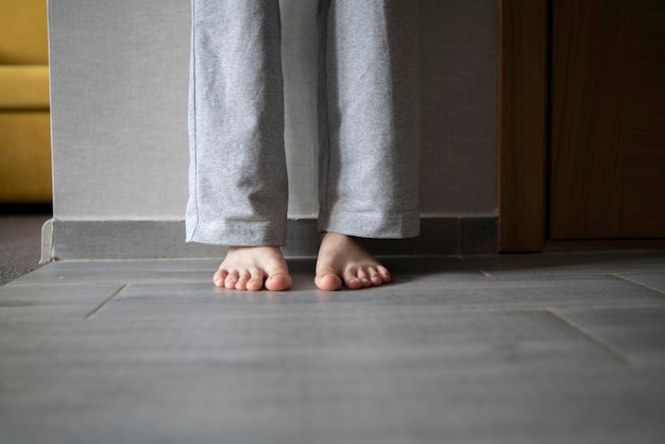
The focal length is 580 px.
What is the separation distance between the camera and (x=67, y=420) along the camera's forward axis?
421mm

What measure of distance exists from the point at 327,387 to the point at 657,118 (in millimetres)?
1031

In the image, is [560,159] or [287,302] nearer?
[287,302]

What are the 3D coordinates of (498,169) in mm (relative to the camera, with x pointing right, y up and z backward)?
(331, 105, -1153)

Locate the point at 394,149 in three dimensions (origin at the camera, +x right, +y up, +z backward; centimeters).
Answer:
(9, 11, -88)

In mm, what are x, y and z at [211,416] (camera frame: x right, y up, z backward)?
(-88, -142, -422)

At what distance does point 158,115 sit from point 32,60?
1841 mm

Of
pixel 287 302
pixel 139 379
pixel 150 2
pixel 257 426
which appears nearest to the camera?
pixel 257 426

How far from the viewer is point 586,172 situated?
1.17 meters

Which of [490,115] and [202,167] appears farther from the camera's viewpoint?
[490,115]

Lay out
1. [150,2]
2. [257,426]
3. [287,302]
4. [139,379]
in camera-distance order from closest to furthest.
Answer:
[257,426] < [139,379] < [287,302] < [150,2]

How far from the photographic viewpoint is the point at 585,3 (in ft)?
3.75

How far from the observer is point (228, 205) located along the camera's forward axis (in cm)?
86

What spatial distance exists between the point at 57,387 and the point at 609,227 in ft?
3.53

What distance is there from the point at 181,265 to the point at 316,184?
0.29m

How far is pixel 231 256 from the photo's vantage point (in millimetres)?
912

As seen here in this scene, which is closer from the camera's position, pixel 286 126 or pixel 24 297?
pixel 24 297

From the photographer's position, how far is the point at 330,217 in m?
0.93

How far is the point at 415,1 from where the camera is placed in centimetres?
93

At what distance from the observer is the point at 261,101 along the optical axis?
0.86 meters

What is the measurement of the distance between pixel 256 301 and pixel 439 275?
325 mm

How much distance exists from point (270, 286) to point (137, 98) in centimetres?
50

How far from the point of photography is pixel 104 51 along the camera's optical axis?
3.54 ft
